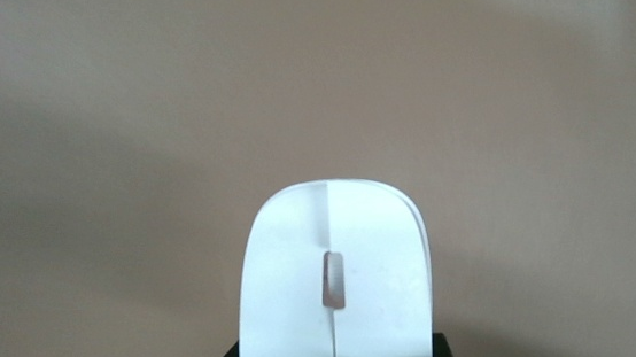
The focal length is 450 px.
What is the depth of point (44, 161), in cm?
32.9
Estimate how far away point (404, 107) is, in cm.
38.6
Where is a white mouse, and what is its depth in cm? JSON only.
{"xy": [335, 300], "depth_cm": 13.2}
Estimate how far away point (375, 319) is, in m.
0.132
